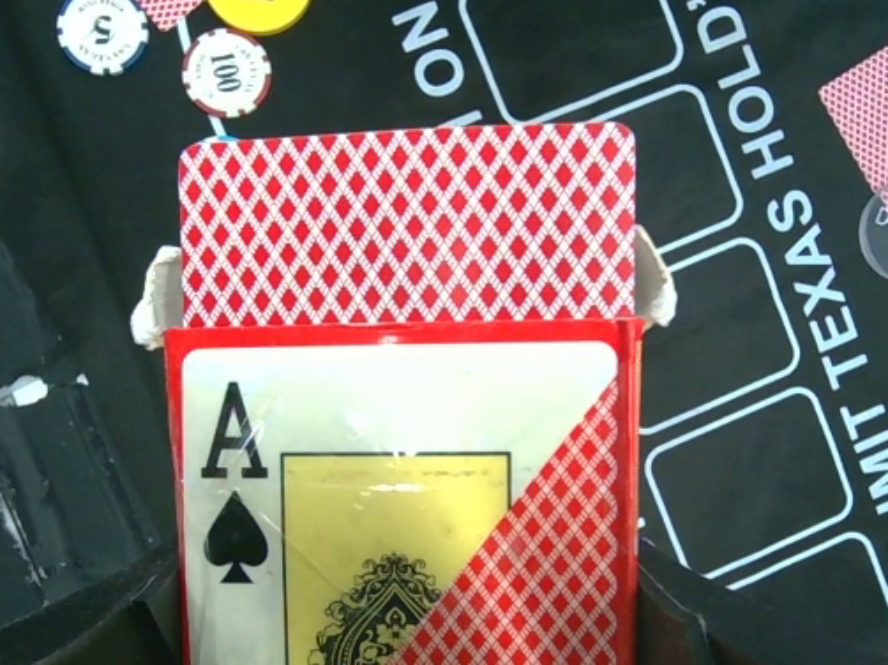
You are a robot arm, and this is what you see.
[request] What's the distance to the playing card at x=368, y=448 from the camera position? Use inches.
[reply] approximately 4.1 inches
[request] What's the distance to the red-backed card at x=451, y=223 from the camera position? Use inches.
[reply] approximately 4.0 inches
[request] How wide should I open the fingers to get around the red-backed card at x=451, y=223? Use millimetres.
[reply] approximately 25 millimetres
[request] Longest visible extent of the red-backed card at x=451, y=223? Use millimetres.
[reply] approximately 62 millimetres
